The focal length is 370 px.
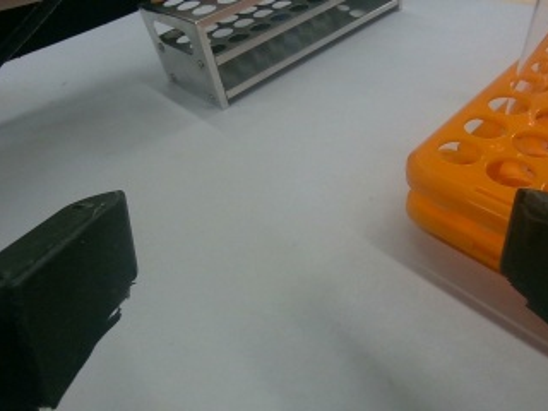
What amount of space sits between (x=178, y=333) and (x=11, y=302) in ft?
0.426

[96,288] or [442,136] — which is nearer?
[96,288]

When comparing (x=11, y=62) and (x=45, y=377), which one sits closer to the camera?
(x=45, y=377)

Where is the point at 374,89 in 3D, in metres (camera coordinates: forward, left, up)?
(0.298, -0.082, 0.094)

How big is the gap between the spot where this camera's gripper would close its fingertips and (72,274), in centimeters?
6.7

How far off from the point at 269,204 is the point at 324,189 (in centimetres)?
3.5

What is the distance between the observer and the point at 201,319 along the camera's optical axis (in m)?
0.181

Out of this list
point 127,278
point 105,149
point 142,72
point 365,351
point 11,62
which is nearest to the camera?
point 127,278

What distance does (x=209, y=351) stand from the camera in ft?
0.553

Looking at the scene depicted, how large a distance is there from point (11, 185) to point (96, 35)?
0.319 m

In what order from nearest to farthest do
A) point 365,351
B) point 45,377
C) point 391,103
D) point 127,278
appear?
1. point 45,377
2. point 127,278
3. point 365,351
4. point 391,103

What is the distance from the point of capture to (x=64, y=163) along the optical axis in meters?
0.305

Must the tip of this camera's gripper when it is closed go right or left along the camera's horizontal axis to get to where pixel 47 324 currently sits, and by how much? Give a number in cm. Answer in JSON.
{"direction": "left", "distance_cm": 5.1}

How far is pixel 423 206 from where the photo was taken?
171 millimetres

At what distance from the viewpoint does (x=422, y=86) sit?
29.0 cm

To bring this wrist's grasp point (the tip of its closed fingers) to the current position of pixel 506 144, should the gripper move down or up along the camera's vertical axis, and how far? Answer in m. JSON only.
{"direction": "up", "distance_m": 0.035}

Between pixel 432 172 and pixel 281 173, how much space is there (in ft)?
0.364

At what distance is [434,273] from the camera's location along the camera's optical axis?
0.175 m

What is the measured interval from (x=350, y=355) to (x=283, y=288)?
4.6 cm

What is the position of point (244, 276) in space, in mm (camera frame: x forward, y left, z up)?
(194, 15, -37)

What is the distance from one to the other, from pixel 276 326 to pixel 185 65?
0.248 meters

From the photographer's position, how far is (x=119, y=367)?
0.171 meters

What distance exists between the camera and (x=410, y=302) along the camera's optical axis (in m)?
0.167

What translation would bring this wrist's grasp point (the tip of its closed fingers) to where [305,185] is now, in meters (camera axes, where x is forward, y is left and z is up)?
(0.122, -0.006, 0.021)

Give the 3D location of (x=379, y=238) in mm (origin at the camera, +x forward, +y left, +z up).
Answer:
(195, -56, -18)

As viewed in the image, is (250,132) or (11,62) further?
(11,62)

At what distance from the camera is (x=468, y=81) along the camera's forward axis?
28.3cm
